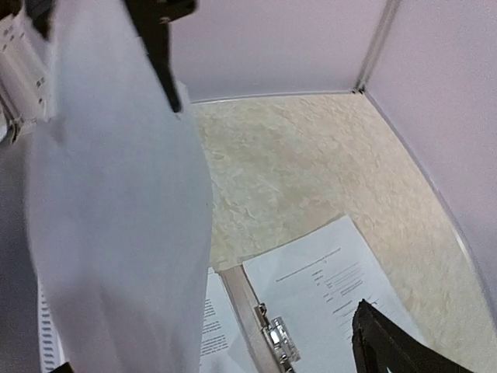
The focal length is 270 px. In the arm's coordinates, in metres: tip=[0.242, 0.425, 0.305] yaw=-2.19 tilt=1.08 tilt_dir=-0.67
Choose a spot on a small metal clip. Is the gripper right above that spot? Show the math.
Small metal clip: pixel (275, 330)
Going straight down, the gripper lands at: (235, 347)
Offset right in the picture ~ 0.057 m
Offset up in the picture ~ 0.025 m
Picture right, in the arm's axes = (cos(yaw), sin(yaw)) = (cos(-2.19), sin(-2.19)) = (-0.580, -0.814)
Picture up, in the arm's axes = (-sin(yaw), cos(yaw)) = (0.814, -0.580)
Move = offset right * picture right + offset up * picture up = 0.057 * (-0.580, -0.814) + 0.025 * (0.814, -0.580) = (-0.013, -0.061) m
Target = tip + move = (0.242, 0.425) + (-0.013, -0.061) = (0.229, 0.364) m
Distance to move = sqrt((-0.013)**2 + (-0.061)**2) = 0.062 m
Lined up (within 0.02 m)? 0.062 >= 0.02, so no
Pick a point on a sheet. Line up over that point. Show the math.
Sheet: pixel (311, 281)
Going straight down, the gripper lands at: (235, 347)
Offset right in the picture ~ 0.119 m
Offset up in the picture ~ 0.098 m
Picture right, in the arm's axes = (cos(yaw), sin(yaw)) = (cos(-2.19), sin(-2.19)) = (-0.580, -0.814)
Picture up, in the arm's axes = (-sin(yaw), cos(yaw)) = (0.814, -0.580)
Move = offset right * picture right + offset up * picture up = 0.119 * (-0.580, -0.814) + 0.098 * (0.814, -0.580) = (0.011, -0.154) m
Target = tip + move = (0.242, 0.425) + (0.011, -0.154) = (0.253, 0.271) m
Distance to move = sqrt(0.011**2 + (-0.154)**2) = 0.154 m
Lined up to begin with (within 0.02 m)? 0.154 >= 0.02, so no
